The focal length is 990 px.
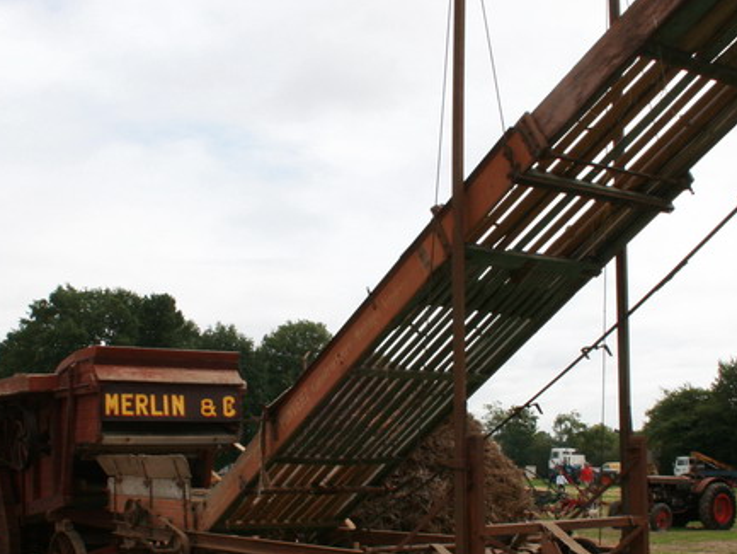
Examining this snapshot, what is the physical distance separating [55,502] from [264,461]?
399 cm

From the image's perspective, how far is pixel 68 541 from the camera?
10.2 metres

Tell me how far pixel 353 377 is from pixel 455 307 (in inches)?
49.3

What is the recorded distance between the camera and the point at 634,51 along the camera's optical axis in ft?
16.6

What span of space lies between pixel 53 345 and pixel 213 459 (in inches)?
1839

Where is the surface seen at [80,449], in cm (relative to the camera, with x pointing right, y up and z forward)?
(-293, -175, 989)

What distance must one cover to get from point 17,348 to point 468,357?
173ft

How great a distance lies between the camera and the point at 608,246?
257 inches

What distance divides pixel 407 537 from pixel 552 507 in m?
13.0

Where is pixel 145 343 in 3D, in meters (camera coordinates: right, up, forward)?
(-12.95, -3.87, 56.88)

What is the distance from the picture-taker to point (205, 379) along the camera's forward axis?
10.3 metres

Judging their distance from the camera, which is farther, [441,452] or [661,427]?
[661,427]

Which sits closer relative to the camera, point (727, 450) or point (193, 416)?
point (193, 416)

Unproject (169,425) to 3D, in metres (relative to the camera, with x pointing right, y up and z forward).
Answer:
(-2.07, -1.54, 10.12)

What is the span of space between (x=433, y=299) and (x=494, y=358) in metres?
1.14

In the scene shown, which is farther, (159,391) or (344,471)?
(159,391)

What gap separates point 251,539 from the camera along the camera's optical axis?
24.8ft

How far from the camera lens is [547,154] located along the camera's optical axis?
546 centimetres

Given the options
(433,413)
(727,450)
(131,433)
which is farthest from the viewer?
(727,450)

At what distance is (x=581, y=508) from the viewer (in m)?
7.31

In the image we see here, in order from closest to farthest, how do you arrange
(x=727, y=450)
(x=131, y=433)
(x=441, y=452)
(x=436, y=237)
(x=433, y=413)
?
(x=436, y=237) < (x=433, y=413) < (x=131, y=433) < (x=441, y=452) < (x=727, y=450)

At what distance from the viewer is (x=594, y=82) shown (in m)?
5.20

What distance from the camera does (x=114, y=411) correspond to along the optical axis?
959cm
